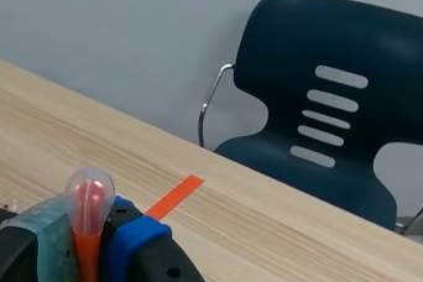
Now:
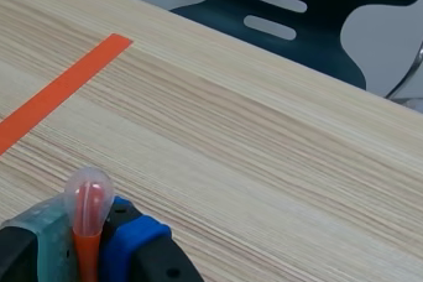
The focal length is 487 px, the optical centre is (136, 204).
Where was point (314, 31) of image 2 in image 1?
[351, 160]
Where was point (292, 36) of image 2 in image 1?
[332, 164]
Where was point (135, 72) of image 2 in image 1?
[205, 202]
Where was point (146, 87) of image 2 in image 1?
[212, 213]
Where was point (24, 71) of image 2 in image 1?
[132, 199]
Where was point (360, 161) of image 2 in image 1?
[359, 270]
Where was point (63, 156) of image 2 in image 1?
hidden
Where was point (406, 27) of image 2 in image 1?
out of view
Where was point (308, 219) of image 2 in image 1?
out of view
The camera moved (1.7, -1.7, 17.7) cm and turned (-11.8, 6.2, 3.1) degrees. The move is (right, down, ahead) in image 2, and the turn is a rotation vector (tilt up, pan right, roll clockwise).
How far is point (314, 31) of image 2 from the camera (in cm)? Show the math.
Match in image 1: (351, 160)
Lens distortion: small
With the camera's turn undone = (351, 160) rotated by (11.8, -6.2, -3.1) degrees = (293, 49)
Parallax in x = 293 - 314 = -21 px
Pixels from centre = 293 - 136 = 157 px
Depth = (focal length × move right - pixels from centre × move ahead) / parallax = (487 × 1.7 - 157 × 17.7) / (-21) = (827.9 - 2778.9) / (-21) = -1951 / (-21) = 92.9 cm
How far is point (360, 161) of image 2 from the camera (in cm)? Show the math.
Match in image 1: (359, 270)
Lens distortion: small
With the camera's turn undone = (359, 270) rotated by (11.8, -6.2, -3.1) degrees = (298, 158)
Parallax in x = 298 - 360 = -62 px
Pixels from centre = 298 - 136 = 162 px
Depth = (focal length × move right - pixels from centre × move ahead) / parallax = (487 × 1.7 - 162 × 17.7) / (-62) = (827.9 - 2867.4) / (-62) = -2039.5 / (-62) = 32.9 cm
